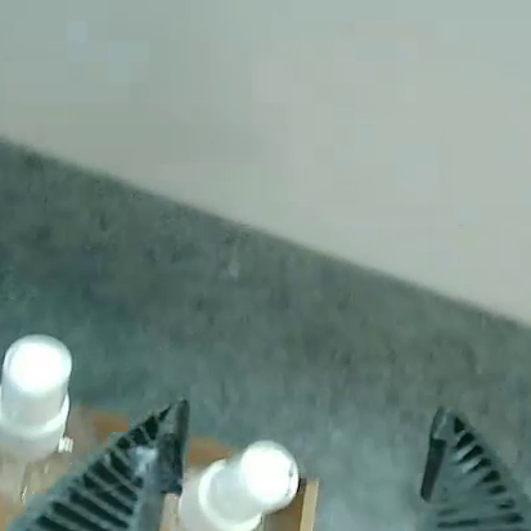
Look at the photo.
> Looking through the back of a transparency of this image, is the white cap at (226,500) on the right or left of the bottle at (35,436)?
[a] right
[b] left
b
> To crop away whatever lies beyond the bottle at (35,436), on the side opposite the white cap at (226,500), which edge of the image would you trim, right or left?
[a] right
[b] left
b
